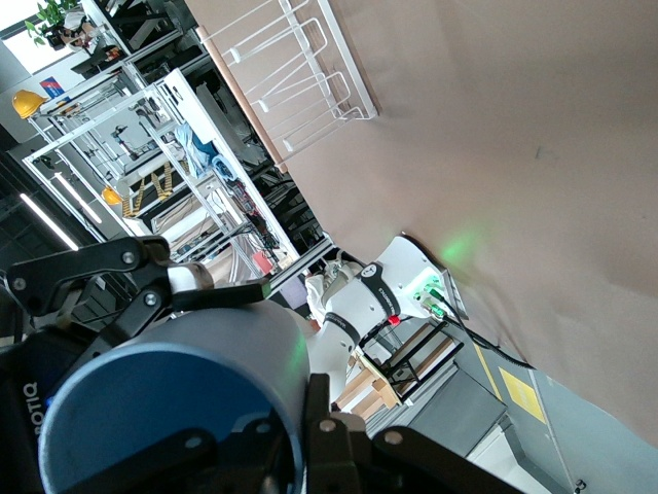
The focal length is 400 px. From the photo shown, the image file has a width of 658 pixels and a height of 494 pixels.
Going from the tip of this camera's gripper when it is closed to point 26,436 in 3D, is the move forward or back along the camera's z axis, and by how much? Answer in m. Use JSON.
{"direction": "forward", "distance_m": 0.030}

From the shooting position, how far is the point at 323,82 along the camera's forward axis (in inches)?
28.90

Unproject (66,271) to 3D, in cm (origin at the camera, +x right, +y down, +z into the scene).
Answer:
(-14.8, 1.3, 21.9)

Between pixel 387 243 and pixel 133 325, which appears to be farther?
pixel 387 243

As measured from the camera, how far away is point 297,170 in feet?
4.16

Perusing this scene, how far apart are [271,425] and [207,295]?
0.276 ft

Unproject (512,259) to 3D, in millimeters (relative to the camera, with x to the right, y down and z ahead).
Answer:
(282, 18, 617)

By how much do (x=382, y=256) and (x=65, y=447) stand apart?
829 millimetres

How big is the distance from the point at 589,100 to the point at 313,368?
2.135ft

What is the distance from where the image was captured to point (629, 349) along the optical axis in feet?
1.72

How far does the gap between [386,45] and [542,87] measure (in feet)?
0.80

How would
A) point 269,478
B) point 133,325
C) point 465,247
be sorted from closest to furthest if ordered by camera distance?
point 269,478, point 133,325, point 465,247

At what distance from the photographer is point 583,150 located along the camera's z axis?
394 millimetres

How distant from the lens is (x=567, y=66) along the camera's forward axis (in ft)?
1.16

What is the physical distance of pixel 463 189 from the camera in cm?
61.1

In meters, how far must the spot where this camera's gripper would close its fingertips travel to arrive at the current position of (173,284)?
0.10

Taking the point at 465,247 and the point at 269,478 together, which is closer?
the point at 269,478

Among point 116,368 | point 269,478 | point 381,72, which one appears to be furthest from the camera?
point 381,72

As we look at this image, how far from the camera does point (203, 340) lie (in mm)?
128

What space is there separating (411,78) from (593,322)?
424 mm

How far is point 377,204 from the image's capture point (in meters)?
0.93

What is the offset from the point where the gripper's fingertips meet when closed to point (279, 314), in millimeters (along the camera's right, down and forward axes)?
(-13, -30, 17)

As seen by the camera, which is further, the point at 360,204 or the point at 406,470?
the point at 360,204

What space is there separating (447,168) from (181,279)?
0.49 metres

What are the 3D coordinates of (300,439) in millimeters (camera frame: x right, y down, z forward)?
(-9, 57, 118)

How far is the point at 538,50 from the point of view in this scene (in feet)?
1.20

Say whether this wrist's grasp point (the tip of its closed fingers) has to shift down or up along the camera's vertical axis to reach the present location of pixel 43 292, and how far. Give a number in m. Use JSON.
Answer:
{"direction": "up", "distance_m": 0.035}
